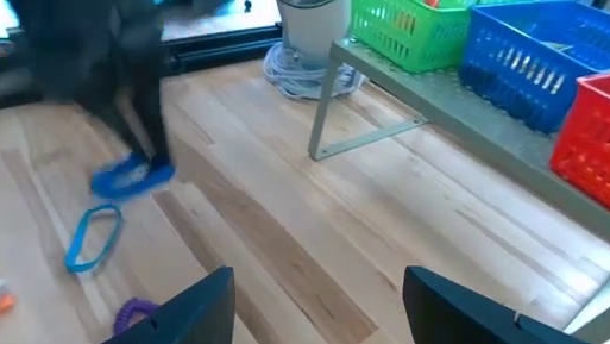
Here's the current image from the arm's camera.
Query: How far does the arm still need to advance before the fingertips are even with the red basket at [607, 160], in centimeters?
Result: The gripper's remaining advance to be level with the red basket at [607, 160] is 12.3 cm.
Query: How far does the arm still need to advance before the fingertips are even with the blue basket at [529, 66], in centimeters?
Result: The gripper's remaining advance to be level with the blue basket at [529, 66] is 20.1 cm.
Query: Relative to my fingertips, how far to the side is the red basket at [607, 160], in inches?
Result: Taken left-right from the claw, the red basket at [607, 160] is located 6.8 in right.
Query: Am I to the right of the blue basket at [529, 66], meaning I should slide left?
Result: No.
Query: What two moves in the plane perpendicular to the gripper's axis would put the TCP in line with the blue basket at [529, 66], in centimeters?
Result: To line the gripper up with the blue basket at [529, 66] in its own frame, it should move 16.2 cm right and 5.9 cm up.
